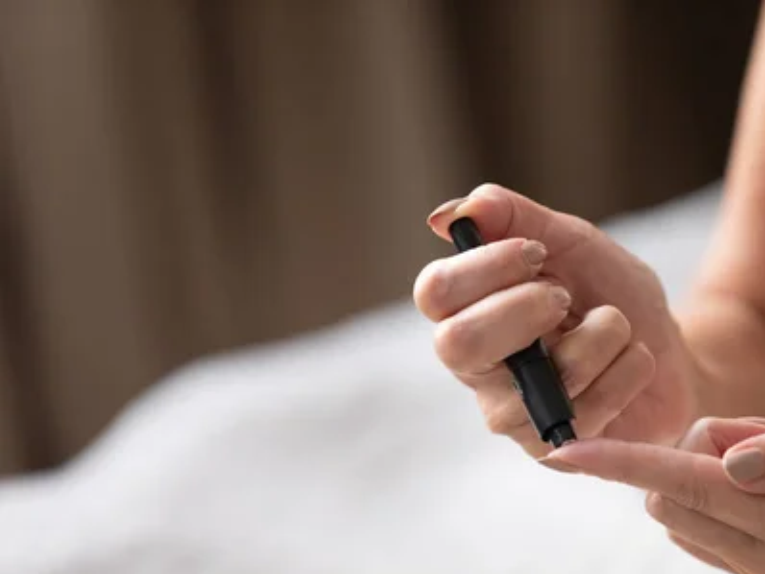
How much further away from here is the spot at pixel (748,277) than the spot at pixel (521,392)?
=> 216 millimeters
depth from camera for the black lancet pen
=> 832 millimeters
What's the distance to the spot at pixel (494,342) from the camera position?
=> 818 millimeters
